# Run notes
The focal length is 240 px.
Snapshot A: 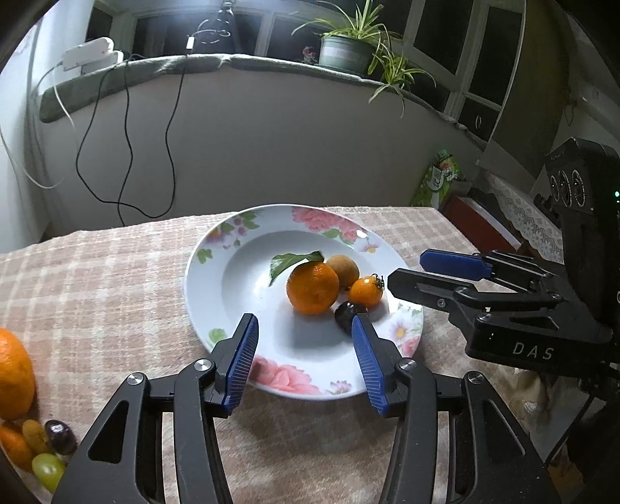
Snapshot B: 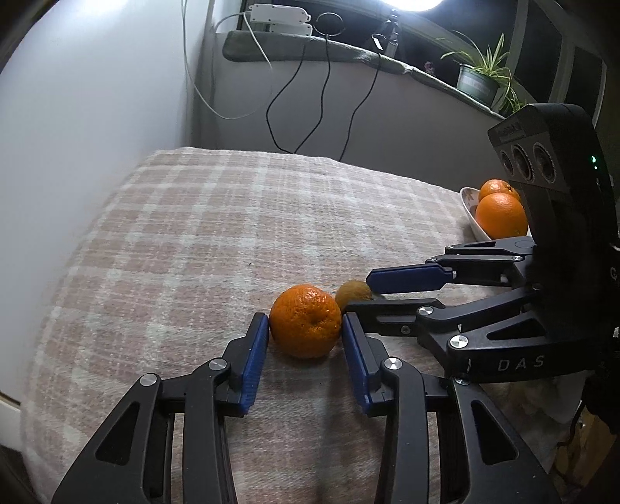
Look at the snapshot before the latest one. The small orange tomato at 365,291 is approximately 0.024 m in width.
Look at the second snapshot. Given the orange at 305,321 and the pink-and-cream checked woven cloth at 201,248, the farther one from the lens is the pink-and-cream checked woven cloth.
